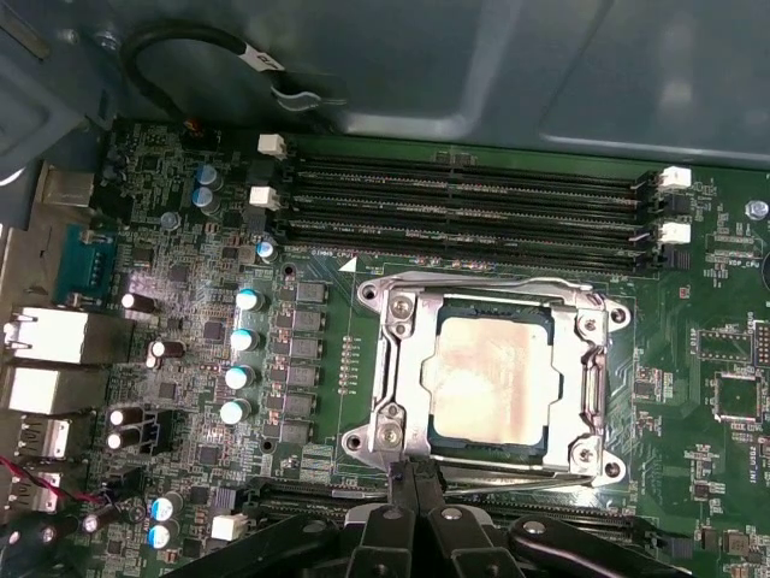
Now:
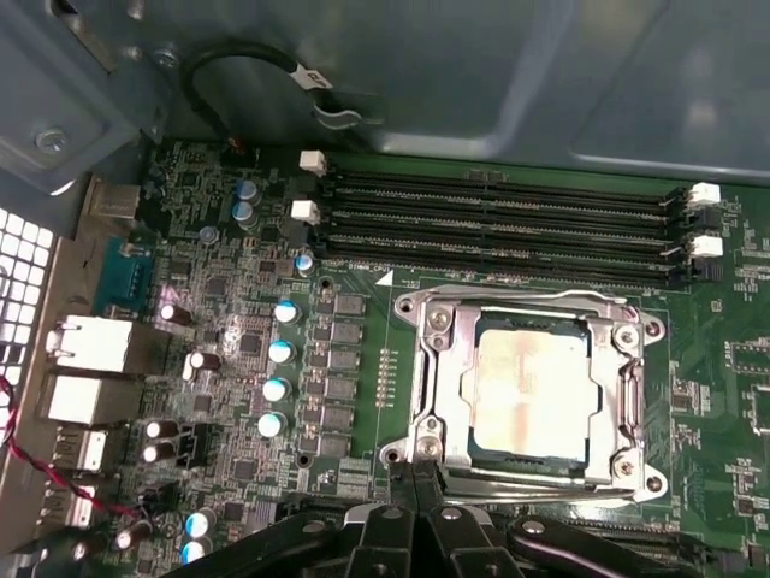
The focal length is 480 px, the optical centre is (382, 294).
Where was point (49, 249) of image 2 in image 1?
[2, 241]
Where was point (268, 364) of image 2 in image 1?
[232, 351]
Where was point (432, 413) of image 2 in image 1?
[393, 400]
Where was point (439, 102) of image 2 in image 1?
[399, 84]
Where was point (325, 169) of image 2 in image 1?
[285, 153]
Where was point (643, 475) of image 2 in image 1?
[601, 461]
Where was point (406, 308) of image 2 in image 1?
[369, 295]
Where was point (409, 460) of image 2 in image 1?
[369, 447]
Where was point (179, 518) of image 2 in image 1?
[147, 501]
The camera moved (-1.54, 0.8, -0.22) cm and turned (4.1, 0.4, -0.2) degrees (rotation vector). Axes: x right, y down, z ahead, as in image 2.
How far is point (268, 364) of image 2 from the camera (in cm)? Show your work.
In image 1: (232, 351)
Lens distortion: small
Corrected for the turn = (232, 351) rotated by (-4.1, -0.4, 0.2) degrees = (226, 386)
Parallax in x = 226 - 268 = -42 px
Pixels from centre = 226 - 382 = -156 px
Depth = (focal length * move right - pixels from centre * move ahead) / parallax = (480 * (-1.54) - (-156) * (-0.22)) / (-42) = (-739.2 - 34.32) / (-42) = -773.52 / (-42) = 18.4 cm
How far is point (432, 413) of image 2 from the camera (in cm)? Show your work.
In image 1: (393, 400)
Lens distortion: small
Corrected for the turn = (393, 400) rotated by (-4.1, -0.4, 0.2) degrees = (389, 437)
Parallax in x = 389 - 432 = -43 px
Pixels from centre = 389 - 382 = 7 px
Depth = (focal length * move right - pixels from centre * move ahead) / parallax = (480 * (-1.54) - 7 * (-0.22)) / (-43) = (-739.2 - (-1.54)) / (-43) = -737.66 / (-43) = 17.2 cm
